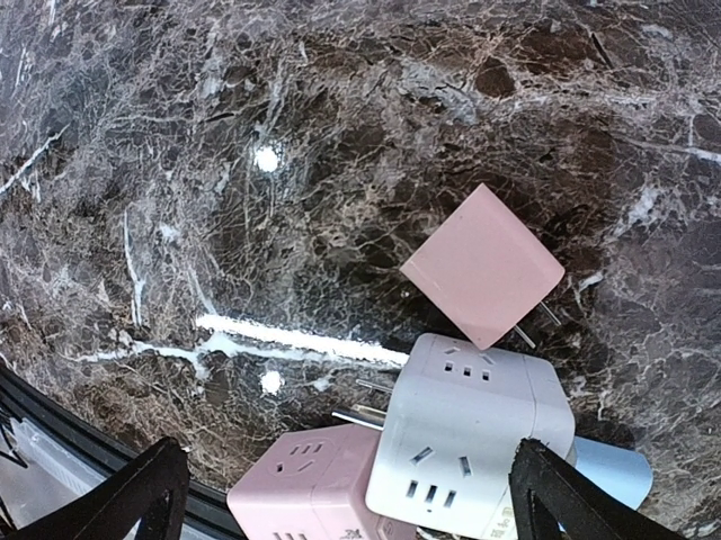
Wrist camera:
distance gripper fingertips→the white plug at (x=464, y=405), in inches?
1.5
